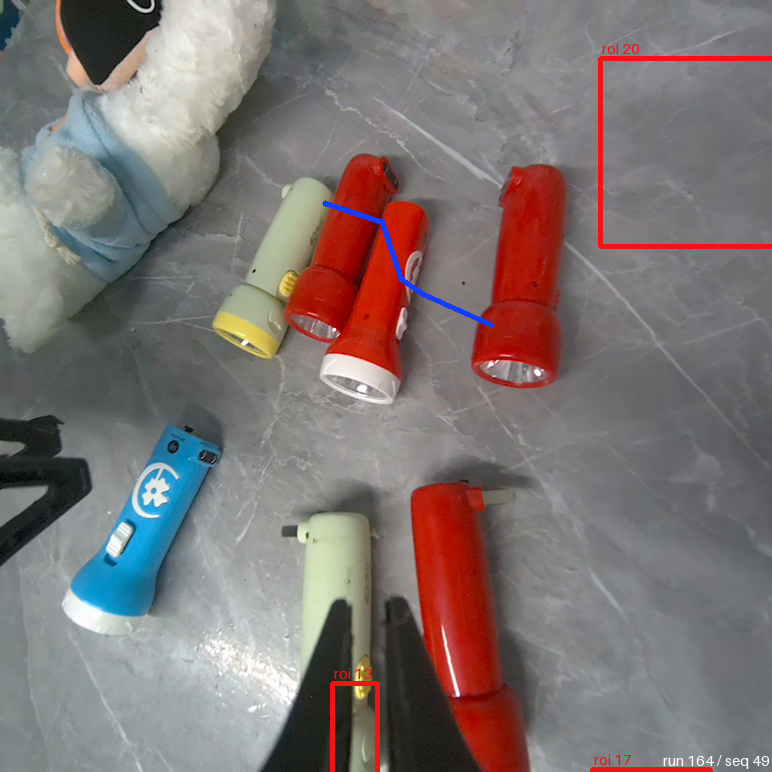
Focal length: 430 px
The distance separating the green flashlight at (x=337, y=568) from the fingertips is 140 millimeters.
